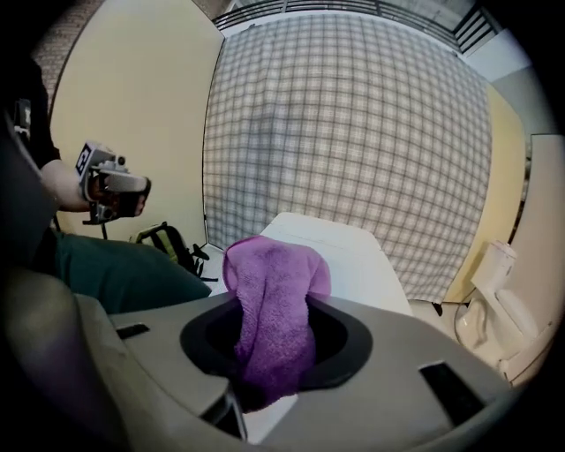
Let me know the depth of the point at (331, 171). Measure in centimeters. approx. 52.3cm
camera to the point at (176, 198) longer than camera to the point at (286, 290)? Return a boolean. true
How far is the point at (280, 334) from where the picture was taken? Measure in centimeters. approx. 7.2cm
